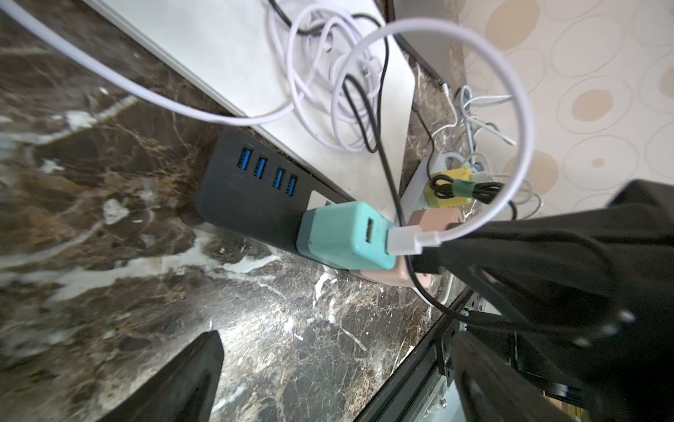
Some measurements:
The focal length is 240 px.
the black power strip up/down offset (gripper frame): 4 cm up.
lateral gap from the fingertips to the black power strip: 4 cm left.
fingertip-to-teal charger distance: 5 cm.
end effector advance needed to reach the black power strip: 6 cm.
